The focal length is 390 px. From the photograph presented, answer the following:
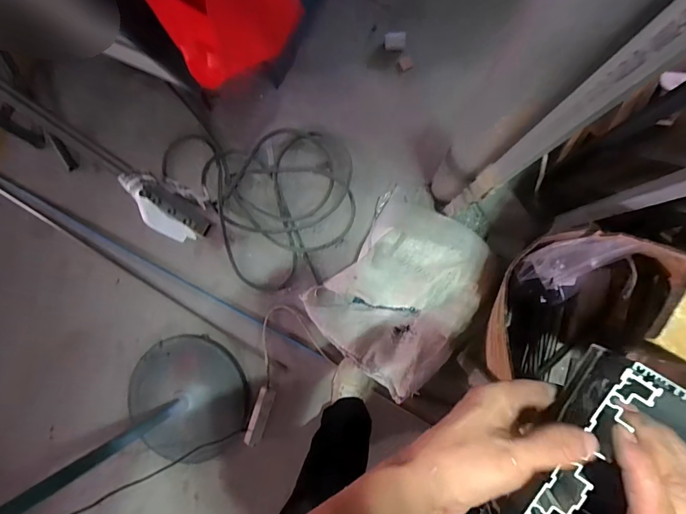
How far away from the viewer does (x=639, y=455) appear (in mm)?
236

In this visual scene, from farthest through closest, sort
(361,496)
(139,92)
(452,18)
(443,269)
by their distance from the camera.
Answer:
(139,92), (452,18), (443,269), (361,496)

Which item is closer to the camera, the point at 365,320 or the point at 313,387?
the point at 365,320

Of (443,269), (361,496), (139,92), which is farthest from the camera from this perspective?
(139,92)

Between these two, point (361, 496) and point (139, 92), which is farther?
point (139, 92)

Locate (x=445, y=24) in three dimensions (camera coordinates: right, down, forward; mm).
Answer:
(319, -720, 1199)

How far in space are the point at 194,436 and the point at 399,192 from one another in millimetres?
1059

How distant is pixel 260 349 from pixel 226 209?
492 mm

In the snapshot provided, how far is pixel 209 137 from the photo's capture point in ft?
4.471

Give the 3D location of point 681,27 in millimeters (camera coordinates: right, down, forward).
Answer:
(212, -144, 243)

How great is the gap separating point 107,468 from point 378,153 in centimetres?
154.5

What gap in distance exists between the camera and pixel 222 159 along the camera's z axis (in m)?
1.331

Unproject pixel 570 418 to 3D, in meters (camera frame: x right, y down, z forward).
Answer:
(0.168, 0.119, 0.286)

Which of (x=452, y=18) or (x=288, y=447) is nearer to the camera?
(x=452, y=18)

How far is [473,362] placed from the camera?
3.402 ft

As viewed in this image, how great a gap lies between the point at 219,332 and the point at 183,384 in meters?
0.203

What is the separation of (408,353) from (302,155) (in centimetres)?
73.2

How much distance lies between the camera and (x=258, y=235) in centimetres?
132.1

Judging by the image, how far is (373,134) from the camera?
4.121 ft

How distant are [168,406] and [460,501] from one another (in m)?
1.270

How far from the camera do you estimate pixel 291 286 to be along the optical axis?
1.313 m

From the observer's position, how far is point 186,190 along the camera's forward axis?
859 millimetres

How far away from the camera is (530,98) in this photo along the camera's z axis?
43.8cm
